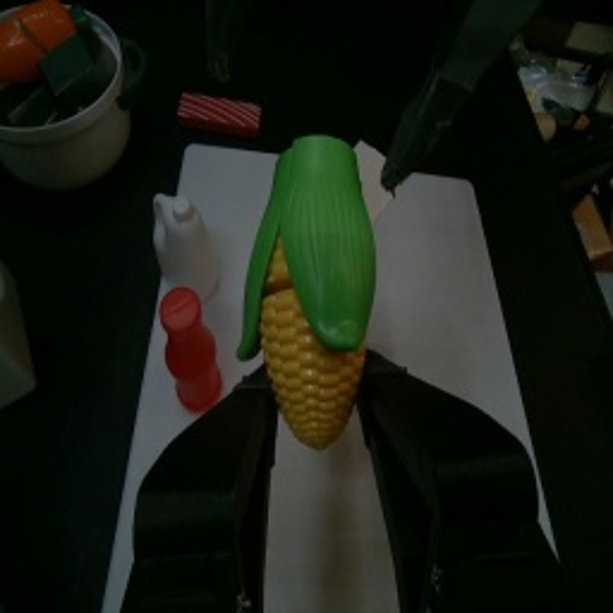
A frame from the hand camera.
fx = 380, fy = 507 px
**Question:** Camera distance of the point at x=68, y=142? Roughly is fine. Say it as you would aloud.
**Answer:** Twenty-two centimetres.

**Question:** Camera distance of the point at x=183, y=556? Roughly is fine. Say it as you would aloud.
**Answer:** Seven centimetres.

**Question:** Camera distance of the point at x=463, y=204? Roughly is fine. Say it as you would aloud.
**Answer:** Twenty-eight centimetres.

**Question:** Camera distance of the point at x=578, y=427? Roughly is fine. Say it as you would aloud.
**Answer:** Twenty-two centimetres.

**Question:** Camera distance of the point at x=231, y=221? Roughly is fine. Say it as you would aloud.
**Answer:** Twenty-five centimetres.

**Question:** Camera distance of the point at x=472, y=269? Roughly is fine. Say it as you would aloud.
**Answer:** Twenty-six centimetres.

